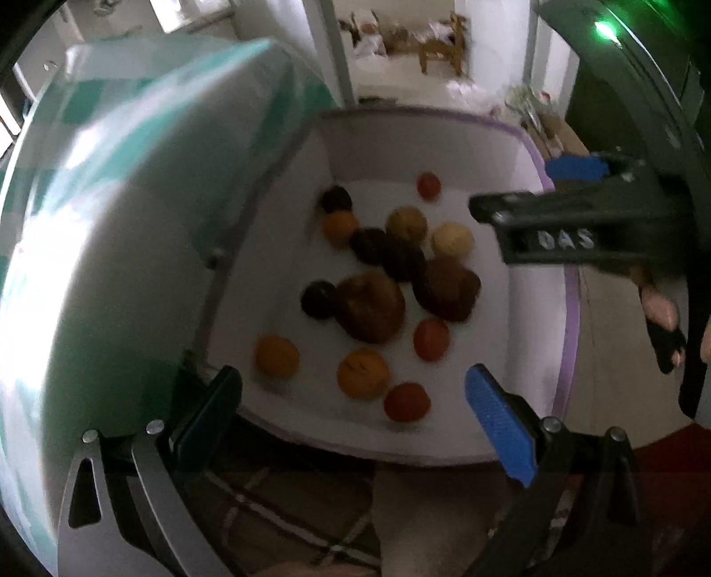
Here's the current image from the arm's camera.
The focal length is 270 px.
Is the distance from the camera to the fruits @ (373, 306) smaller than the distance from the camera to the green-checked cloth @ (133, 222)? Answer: no
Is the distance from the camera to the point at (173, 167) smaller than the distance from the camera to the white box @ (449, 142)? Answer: yes
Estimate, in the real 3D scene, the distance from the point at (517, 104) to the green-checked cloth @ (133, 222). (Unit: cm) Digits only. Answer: 135.5
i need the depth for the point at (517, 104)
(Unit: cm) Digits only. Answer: 82.7
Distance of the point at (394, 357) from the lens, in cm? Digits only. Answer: 25.5
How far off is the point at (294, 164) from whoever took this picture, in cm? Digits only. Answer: 26.4
